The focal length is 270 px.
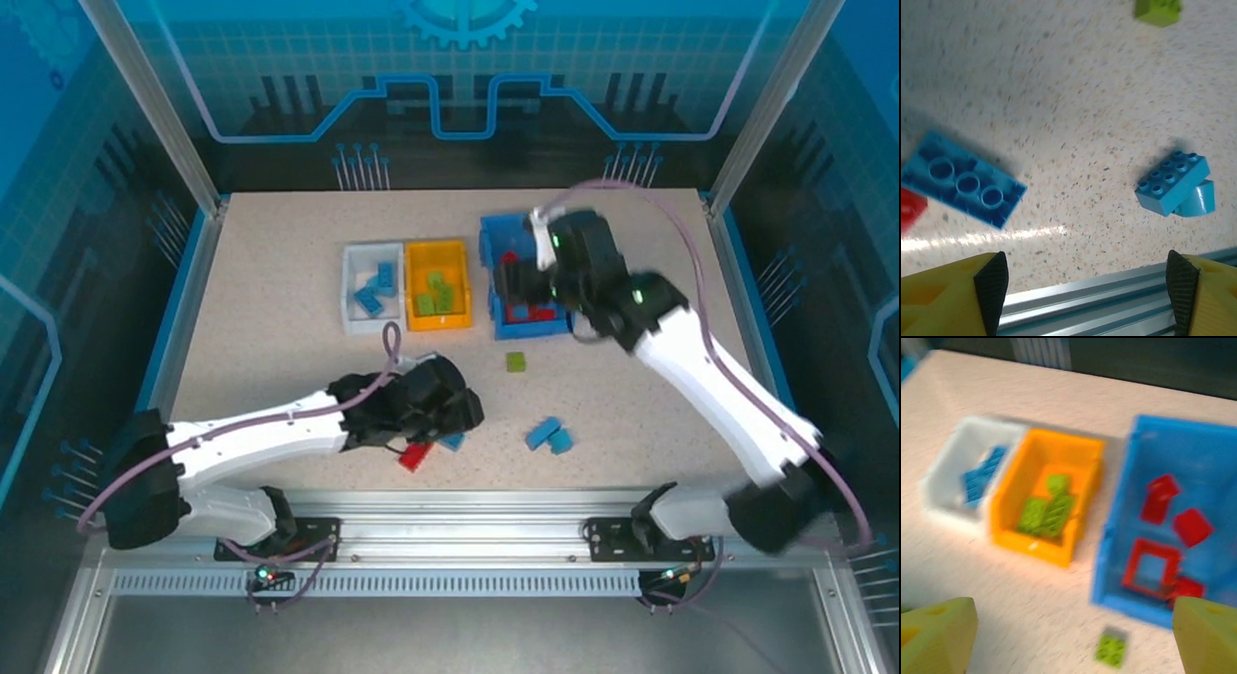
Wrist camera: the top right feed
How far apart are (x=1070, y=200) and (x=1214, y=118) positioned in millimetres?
182

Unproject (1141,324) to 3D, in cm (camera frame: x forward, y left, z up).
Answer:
(28.1, -7.6, -16.5)

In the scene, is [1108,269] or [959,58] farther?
[1108,269]

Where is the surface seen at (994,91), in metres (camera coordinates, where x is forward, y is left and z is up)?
(0.176, 0.048, 0.049)

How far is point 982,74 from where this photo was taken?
0.563ft

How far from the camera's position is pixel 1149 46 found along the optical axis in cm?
22.5

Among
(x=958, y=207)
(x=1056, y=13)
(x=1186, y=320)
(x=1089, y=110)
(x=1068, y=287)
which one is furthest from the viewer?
(x=1068, y=287)

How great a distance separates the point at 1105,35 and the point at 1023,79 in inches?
2.96

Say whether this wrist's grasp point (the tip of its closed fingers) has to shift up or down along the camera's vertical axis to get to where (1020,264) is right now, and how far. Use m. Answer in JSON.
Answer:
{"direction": "down", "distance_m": 0.038}

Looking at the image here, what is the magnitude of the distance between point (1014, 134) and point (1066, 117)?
0.041 m

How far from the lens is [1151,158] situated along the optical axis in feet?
0.810

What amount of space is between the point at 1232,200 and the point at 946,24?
13.21 inches

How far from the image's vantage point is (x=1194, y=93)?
259 millimetres

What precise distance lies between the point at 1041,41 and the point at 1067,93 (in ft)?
0.127

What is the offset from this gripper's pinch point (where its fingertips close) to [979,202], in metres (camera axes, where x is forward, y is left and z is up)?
(0.073, 0.059, 0.013)

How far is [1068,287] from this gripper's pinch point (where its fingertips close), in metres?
0.154

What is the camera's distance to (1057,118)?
0.653ft

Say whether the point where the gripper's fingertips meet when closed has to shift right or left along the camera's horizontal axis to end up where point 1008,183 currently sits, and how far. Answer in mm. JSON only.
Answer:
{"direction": "left", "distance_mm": 44}

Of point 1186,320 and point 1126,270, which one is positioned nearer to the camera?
point 1186,320

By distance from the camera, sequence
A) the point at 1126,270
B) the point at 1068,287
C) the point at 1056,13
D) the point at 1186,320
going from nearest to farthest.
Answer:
the point at 1186,320, the point at 1056,13, the point at 1068,287, the point at 1126,270

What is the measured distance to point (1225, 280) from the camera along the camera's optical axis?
0.067 metres

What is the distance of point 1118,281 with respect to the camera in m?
0.258

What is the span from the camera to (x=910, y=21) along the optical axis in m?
0.151

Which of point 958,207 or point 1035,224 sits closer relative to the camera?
point 958,207

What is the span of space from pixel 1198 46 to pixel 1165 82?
0.055 meters

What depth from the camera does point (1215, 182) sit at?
29.7 cm

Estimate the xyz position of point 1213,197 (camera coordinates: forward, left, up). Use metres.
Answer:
(0.250, -0.137, -0.028)
